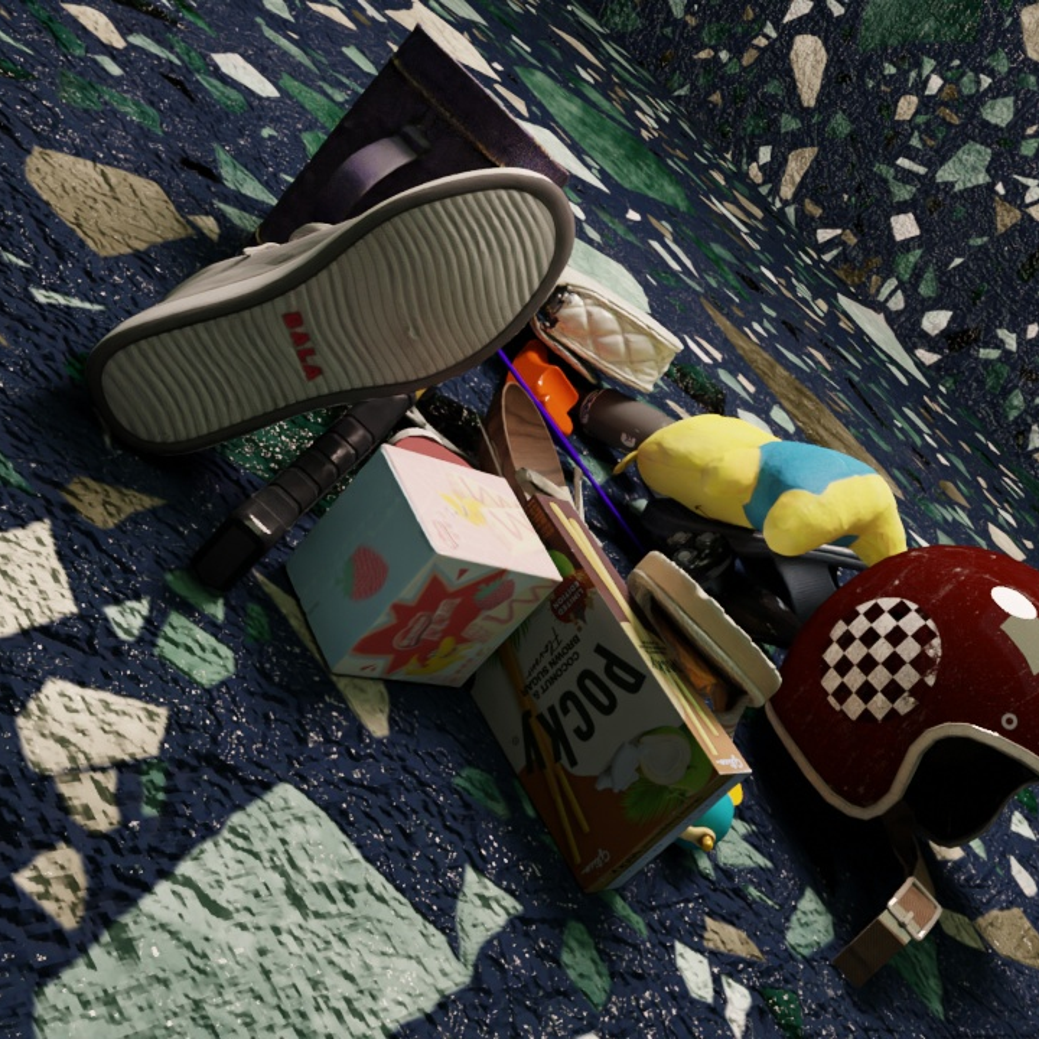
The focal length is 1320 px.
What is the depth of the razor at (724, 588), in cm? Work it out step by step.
Edges: (677, 532), (791, 640)
True span across the view ≈ 12.2 cm
Span in the image = √((791 - 677)² + (640 - 532)²) = 157 px
Depth = focal length · true span / span in the image = 1320 · 12.2 / 157 = 102.6 cm
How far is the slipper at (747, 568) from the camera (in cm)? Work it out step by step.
Edges: (630, 505), (864, 568)
True span across the view ≈ 20.2 cm
Span in the image = √((864 - 630)² + (568 - 505)²) = 242 px
Depth = focal length · true span / span in the image = 1320 · 20.2 / 242 = 110.2 cm
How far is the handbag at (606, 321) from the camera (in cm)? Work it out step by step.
Edges: (547, 299), (664, 374)
True span across the view ≈ 12.4 cm
Span in the image = √((664 - 547)² + (374 - 299)²) = 139 px
Depth = focal length · true span / span in the image = 1320 · 12.4 / 139 = 117.8 cm
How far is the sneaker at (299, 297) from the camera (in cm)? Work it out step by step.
Edges: (95, 404), (573, 229)
True span across the view ≈ 27.5 cm
Span in the image = √((573 - 95)² + (404 - 229)²) = 509 px
Depth = focal length · true span / span in the image = 1320 · 27.5 / 509 = 71.3 cm
